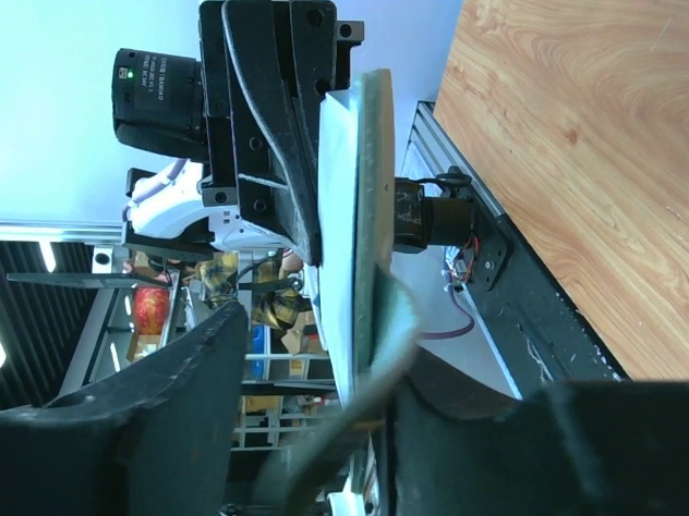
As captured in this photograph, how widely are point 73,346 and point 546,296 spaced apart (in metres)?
4.836

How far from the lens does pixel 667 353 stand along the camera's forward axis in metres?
0.334

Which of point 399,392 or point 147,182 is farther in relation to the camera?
point 147,182

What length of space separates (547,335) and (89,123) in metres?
0.753

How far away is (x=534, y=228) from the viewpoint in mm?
491

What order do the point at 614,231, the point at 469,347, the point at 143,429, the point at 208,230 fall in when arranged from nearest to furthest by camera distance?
the point at 143,429 → the point at 614,231 → the point at 208,230 → the point at 469,347

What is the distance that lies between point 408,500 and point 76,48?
0.814 m

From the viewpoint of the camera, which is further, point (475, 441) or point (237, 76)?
point (237, 76)

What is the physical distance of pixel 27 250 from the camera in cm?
362.6

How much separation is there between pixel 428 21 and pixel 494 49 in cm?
19.8

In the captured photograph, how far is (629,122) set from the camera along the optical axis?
37.2 cm

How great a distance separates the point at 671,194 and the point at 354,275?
0.323 meters

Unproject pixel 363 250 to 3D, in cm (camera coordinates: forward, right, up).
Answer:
(10.6, 0.4, 0.2)

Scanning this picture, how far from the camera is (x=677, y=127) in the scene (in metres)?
0.331

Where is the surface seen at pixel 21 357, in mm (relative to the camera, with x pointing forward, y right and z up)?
(3611, -2600, -803)

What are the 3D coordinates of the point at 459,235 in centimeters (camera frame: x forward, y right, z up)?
(60.3, 14.5, 2.8)

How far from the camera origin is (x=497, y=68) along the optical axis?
57.4 centimetres

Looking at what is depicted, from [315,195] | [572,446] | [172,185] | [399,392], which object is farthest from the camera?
[172,185]

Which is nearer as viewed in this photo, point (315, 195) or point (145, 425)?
point (145, 425)

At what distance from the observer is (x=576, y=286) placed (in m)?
0.427

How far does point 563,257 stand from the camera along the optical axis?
44.7 cm

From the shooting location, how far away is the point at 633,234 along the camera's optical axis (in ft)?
1.201

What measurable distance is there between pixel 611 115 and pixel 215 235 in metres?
0.427
